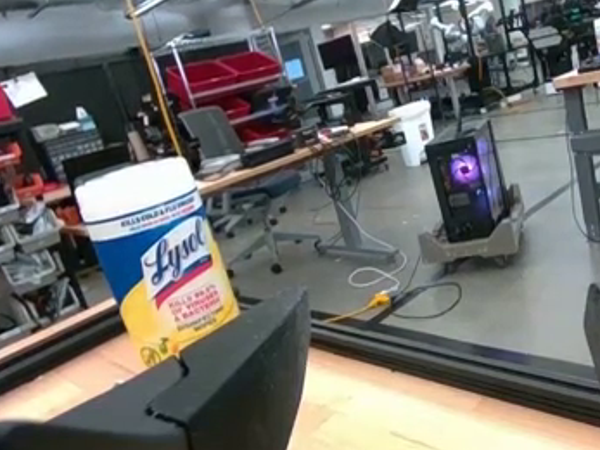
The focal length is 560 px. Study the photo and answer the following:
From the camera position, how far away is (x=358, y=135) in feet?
9.123

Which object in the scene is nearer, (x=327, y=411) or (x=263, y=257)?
(x=327, y=411)

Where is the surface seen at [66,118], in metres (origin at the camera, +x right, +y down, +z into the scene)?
(-1.721, -0.803, 4.538)

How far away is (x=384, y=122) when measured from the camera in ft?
9.558

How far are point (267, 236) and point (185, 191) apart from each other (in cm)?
305.5

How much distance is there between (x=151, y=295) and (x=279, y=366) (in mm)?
479

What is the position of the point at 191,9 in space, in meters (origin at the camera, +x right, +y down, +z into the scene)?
(-0.892, -1.807, 4.882)

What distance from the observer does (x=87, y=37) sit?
4.827m

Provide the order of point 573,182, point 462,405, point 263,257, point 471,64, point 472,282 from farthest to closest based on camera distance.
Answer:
point 471,64 → point 263,257 → point 573,182 → point 472,282 → point 462,405

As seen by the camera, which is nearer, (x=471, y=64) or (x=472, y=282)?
(x=472, y=282)

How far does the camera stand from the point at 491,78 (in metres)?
4.670

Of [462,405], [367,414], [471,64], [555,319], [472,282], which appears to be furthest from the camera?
[471,64]

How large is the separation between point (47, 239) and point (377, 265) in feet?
5.078

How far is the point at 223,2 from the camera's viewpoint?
492.6 cm

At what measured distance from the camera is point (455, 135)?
95.13 inches

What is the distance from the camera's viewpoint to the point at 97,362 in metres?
0.706

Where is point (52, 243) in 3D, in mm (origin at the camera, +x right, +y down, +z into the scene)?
(-876, 63, 2200)

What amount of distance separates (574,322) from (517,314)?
228 millimetres

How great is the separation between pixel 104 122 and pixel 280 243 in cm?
184.0

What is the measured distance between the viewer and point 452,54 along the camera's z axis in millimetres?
4630

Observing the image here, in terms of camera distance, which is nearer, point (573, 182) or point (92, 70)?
point (573, 182)

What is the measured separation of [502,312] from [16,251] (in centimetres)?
177.8

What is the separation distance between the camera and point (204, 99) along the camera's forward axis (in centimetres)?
482.4
